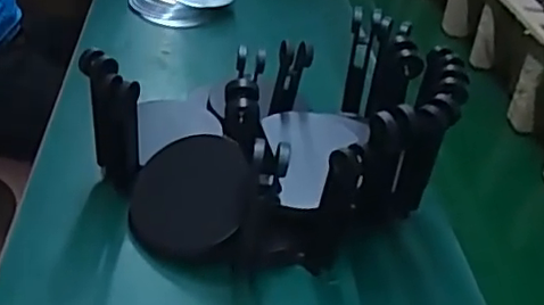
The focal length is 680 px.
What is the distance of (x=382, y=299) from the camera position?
1.671 feet

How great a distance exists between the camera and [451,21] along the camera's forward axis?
950mm

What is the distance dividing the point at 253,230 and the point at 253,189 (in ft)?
0.097

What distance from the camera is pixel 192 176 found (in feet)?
1.745

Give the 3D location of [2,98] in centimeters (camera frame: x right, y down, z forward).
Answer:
(-42.6, -8.3, 102.3)

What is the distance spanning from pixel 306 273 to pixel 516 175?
0.320 meters

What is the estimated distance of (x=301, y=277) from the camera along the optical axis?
1.683ft

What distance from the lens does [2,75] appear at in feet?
3.340

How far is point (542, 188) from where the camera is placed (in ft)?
2.327

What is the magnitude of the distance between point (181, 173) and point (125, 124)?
0.063 meters

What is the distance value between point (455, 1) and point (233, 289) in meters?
0.599

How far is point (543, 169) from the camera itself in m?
0.714

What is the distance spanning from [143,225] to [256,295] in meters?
0.101

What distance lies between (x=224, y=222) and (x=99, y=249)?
99 millimetres

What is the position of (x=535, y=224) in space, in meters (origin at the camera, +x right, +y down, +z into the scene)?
(0.249, 0.067, 0.712)

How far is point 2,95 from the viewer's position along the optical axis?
1021mm

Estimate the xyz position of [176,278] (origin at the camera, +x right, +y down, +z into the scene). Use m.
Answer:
(-0.069, 0.089, 0.489)

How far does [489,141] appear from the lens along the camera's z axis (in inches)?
31.16
